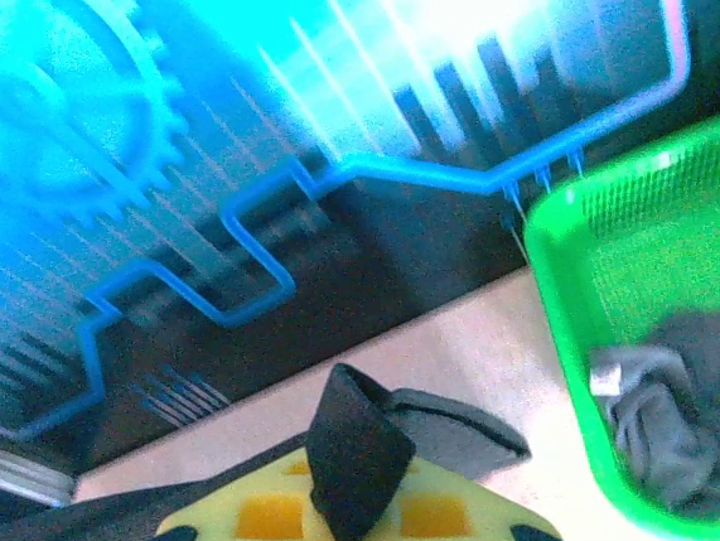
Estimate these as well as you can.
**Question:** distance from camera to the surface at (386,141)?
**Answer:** I'd estimate 510mm.

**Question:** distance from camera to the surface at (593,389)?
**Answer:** I'd estimate 389mm.

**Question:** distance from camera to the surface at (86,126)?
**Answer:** I'd estimate 472mm.

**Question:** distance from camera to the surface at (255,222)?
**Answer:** I'd estimate 561mm.

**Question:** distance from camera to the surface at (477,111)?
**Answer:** I'd estimate 497mm.

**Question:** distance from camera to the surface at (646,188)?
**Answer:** I'd estimate 534mm.

